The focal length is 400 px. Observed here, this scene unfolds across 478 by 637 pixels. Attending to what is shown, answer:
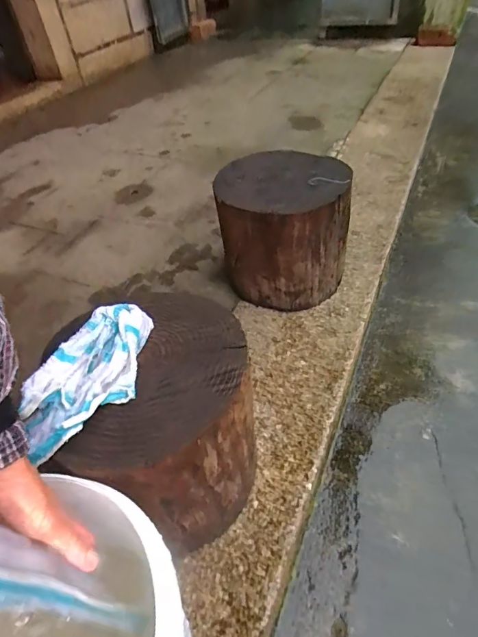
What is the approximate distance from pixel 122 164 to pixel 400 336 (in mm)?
1252

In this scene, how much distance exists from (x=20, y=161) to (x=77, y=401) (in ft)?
6.100

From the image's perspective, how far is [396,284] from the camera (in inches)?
41.77

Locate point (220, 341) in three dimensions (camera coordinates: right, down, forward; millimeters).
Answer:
(-22, 28, 492)

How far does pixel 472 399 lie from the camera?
0.809 m

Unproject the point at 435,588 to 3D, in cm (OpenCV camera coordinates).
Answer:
(28.5, 39.1, 57.8)

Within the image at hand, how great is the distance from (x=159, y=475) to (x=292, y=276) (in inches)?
19.95

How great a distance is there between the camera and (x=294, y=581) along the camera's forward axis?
1.970ft

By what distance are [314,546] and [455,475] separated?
27.8 centimetres

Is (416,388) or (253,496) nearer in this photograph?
(253,496)

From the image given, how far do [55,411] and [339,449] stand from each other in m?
0.519

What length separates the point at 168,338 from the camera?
0.507 m

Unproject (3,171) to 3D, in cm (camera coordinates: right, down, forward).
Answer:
(-105.5, -65.9, 179.2)

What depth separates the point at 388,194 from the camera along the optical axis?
49.34 inches

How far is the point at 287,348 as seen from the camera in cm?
80.3

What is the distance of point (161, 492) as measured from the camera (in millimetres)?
421

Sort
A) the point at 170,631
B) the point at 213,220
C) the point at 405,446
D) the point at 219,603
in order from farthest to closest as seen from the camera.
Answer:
1. the point at 213,220
2. the point at 405,446
3. the point at 219,603
4. the point at 170,631

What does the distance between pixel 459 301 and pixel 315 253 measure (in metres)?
0.468

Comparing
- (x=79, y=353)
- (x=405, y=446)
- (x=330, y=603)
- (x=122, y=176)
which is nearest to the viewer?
(x=79, y=353)

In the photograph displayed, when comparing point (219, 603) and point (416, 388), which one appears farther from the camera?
point (416, 388)

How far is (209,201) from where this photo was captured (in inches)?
53.30

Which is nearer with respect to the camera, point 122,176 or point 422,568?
point 422,568

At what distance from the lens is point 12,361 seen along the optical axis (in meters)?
0.300
